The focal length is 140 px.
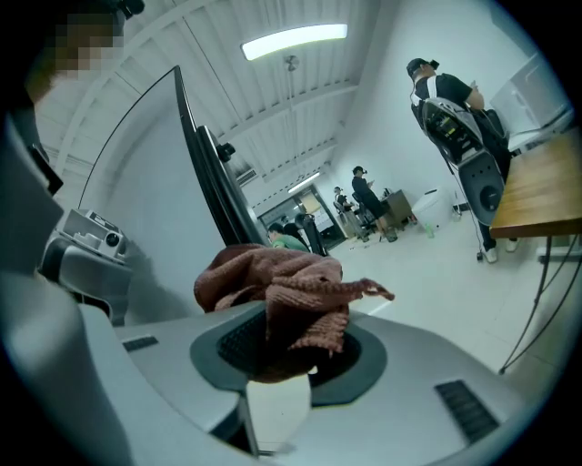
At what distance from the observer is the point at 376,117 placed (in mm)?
1750

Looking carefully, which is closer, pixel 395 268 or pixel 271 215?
pixel 395 268

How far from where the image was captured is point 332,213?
4447mm

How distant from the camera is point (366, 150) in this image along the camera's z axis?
2555 mm

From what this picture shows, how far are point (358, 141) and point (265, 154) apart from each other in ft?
6.91

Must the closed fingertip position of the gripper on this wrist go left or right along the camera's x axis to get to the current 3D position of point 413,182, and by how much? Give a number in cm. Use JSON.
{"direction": "right", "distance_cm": 222.0}

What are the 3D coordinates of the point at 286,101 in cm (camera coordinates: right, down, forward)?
(-0.8, -198.0, 166.2)

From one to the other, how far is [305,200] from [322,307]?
15.491 ft

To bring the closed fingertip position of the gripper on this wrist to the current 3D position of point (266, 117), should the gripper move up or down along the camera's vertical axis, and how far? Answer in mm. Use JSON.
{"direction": "up", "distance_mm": 1702}

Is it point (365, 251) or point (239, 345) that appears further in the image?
point (365, 251)

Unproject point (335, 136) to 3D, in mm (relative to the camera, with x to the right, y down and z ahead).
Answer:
(1303, -2569, 3257)

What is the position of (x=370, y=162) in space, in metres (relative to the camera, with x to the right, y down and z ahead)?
(1.859, -1.533, 2.646)

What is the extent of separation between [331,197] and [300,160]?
1.75 metres

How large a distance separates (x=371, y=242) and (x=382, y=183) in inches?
54.01

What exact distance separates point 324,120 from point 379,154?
137.1cm

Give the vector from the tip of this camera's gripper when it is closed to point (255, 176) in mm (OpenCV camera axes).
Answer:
(-629, -1162, 2555)

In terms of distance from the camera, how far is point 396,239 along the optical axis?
213.0 cm

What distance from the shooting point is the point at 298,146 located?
298.8cm

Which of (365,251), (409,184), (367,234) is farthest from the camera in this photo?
(367,234)

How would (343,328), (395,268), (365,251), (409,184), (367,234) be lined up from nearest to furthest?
1. (343,328)
2. (395,268)
3. (409,184)
4. (365,251)
5. (367,234)

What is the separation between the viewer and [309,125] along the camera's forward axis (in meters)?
2.45

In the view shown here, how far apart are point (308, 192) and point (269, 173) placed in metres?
1.66

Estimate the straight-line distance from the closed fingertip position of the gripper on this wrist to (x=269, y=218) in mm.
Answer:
4656

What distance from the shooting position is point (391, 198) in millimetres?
2340

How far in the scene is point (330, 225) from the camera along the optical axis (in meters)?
4.50

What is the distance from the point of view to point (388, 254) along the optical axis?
1.89 m

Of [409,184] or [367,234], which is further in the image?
[367,234]
